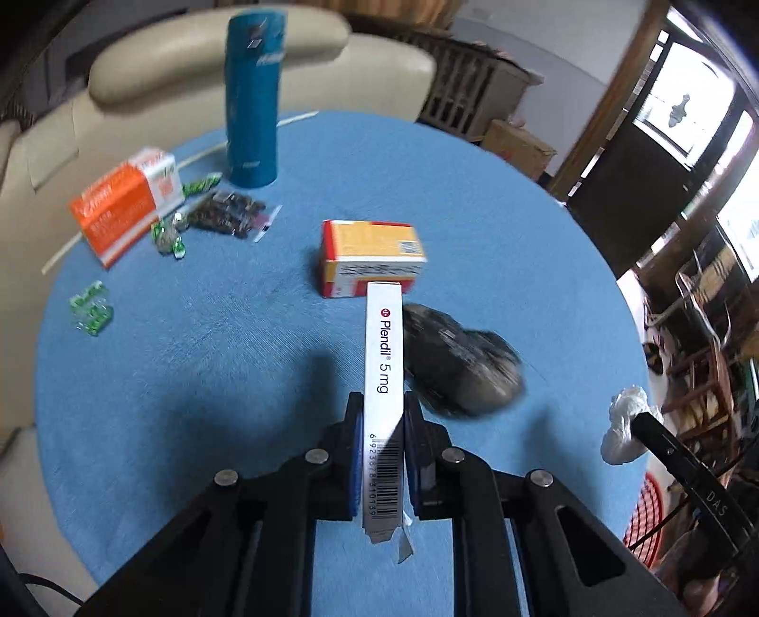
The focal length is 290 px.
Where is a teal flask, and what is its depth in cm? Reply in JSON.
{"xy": [252, 100], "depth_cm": 21.4}
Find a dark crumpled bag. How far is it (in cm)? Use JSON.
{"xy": [456, 366], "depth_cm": 19.8}
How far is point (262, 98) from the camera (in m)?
0.219
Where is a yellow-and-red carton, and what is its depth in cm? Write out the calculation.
Position in the image: (370, 257)
Opposite edges: (320, 259), (426, 259)
Size in the image = 426 - 320 = 106 px
Real size ~ 8.7 cm
Depth = focal length * real size / size in the image = 290 * 8.7 / 106 = 23.8 cm
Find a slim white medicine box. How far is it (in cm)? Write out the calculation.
Position in the image: (383, 380)
Opposite edges: (363, 412), (403, 412)
Size in the image = 403 - 363 = 40 px
Real size ~ 1.5 cm
Depth = focal length * real size / size in the image = 290 * 1.5 / 40 = 10.9 cm
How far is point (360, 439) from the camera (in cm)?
9.9
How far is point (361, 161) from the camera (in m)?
0.384
